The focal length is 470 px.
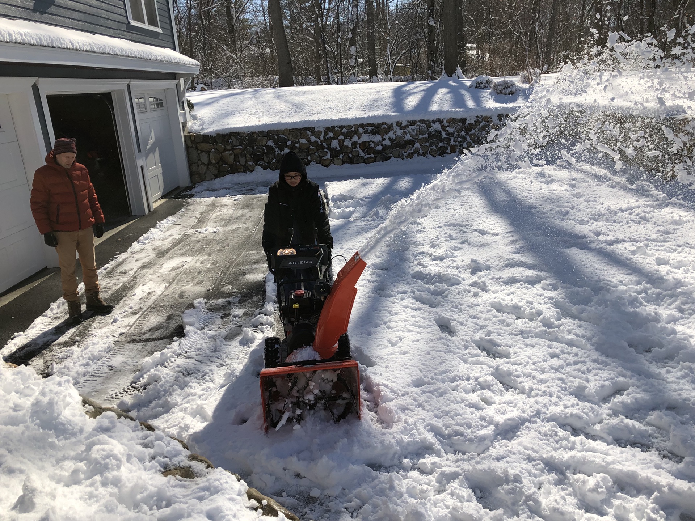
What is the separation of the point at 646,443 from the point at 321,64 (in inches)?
1225

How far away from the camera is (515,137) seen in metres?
12.5

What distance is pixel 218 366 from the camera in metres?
4.27

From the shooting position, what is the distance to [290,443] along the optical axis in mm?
3180

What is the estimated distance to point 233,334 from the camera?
4.84 m

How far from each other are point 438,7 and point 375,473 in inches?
1319

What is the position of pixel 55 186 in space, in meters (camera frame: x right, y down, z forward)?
(-3.11, -0.79, 5.07)

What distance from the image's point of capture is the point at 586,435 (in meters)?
3.14

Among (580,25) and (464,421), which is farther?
(580,25)

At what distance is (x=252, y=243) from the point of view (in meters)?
7.74

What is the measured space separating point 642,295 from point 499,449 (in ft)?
8.52

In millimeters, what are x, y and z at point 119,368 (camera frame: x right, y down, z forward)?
(-2080, 984, 4336)

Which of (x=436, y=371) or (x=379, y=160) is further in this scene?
(x=379, y=160)

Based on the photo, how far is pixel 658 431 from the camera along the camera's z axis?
10.3 feet

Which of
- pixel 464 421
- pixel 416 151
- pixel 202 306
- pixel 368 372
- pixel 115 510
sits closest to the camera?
pixel 115 510

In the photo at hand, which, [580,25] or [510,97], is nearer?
[510,97]

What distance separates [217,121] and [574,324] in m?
11.6

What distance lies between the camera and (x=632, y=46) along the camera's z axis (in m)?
12.3

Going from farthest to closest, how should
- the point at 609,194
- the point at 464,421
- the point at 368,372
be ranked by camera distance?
the point at 609,194 > the point at 368,372 > the point at 464,421

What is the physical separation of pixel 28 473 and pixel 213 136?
1148cm

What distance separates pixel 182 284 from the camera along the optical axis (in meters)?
6.18

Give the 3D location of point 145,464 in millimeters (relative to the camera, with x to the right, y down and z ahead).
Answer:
(-1110, 1120, 2604)

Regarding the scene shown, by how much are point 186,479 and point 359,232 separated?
5205 millimetres
